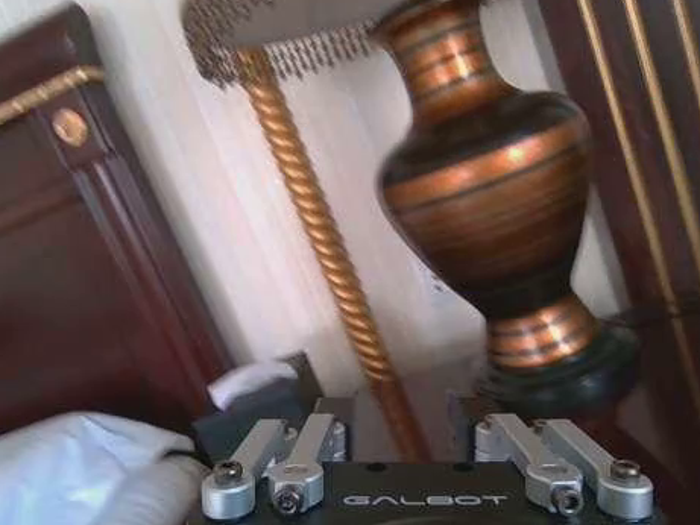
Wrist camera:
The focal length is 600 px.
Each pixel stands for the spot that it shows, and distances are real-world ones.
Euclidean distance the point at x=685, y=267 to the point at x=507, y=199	39.9 cm.
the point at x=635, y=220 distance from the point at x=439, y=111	36.4 cm.
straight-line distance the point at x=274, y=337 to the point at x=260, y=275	10.0 cm.
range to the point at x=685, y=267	73.1 cm.
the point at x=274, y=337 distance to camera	91.3 cm.
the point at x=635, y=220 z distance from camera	73.8 cm.
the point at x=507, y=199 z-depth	47.3 cm.
